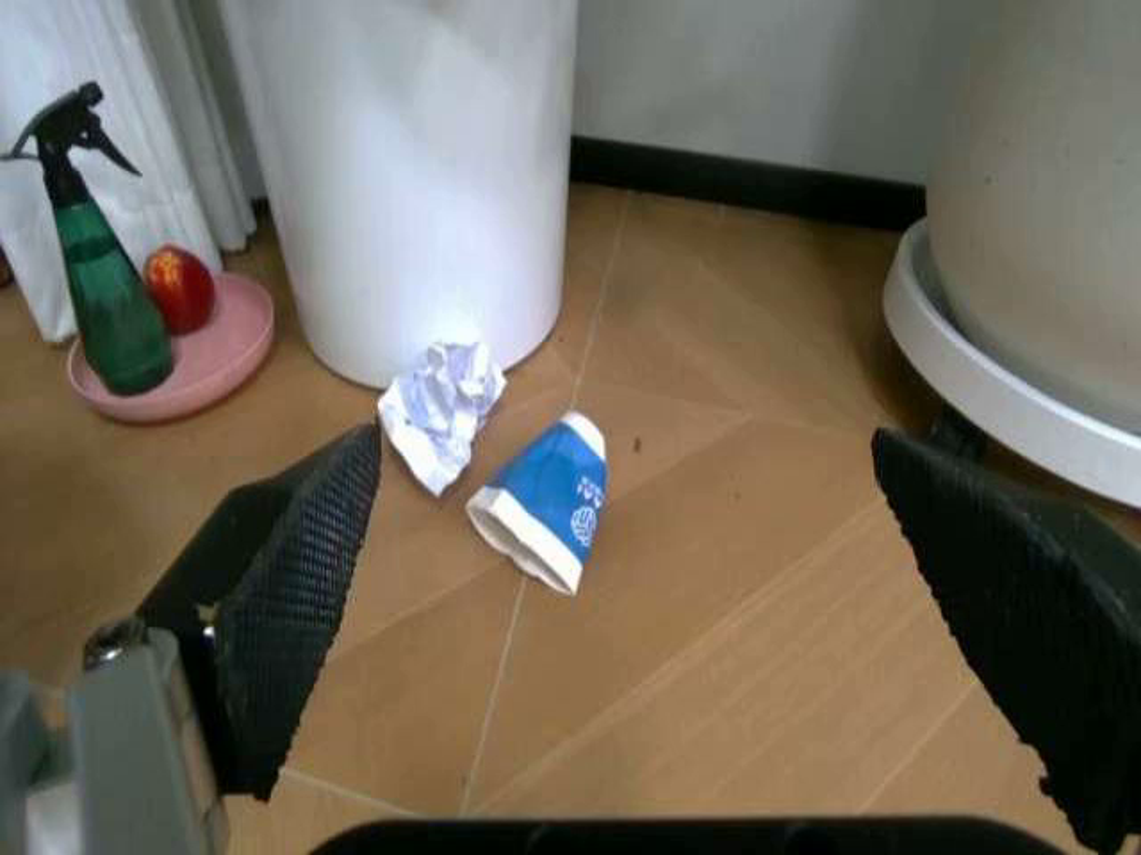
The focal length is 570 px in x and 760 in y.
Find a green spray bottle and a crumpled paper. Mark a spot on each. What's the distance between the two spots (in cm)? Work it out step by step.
Green spray bottle: at (98, 285), depth ~ 58.5 cm
Crumpled paper: at (441, 407), depth ~ 57.6 cm
Gap in the image plane ~ 37.0 cm
Depth gap = 58.5 - 57.6 = 0.9 cm
Straight-line distance = sqrt(gap in the image plane**2 + depth gap**2) = sqrt(37.0**2 + 0.9**2) = 37.0 cm
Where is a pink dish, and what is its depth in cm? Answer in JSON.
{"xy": [197, 366], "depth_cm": 65.7}
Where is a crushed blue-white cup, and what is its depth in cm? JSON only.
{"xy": [541, 503], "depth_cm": 51.4}
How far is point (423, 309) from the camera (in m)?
0.601
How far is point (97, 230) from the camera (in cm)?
57.4
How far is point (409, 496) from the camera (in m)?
0.573
